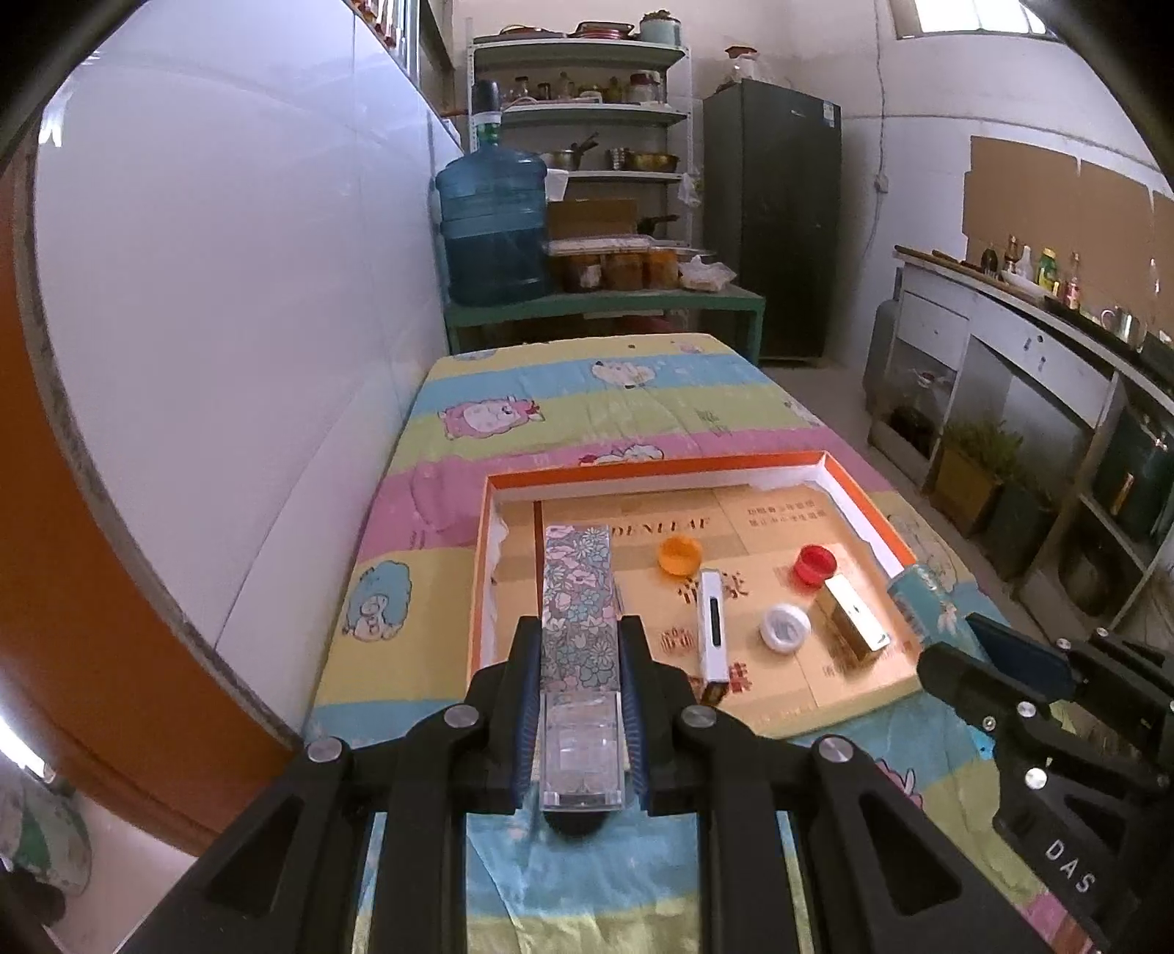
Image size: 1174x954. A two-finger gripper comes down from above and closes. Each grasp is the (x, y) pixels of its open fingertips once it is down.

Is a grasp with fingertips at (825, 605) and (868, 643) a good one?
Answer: No

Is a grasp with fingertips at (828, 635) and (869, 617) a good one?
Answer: Yes

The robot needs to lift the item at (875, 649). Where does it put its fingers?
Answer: [[814, 639], [880, 613]]

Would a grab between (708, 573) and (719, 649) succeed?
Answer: No

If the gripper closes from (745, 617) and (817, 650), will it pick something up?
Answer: Yes

